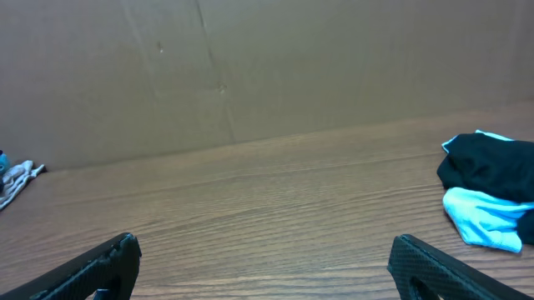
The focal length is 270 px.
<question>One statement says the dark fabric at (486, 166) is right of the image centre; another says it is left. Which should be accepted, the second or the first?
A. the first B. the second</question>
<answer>A.</answer>
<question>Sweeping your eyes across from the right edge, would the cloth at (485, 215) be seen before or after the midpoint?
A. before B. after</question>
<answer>A.</answer>
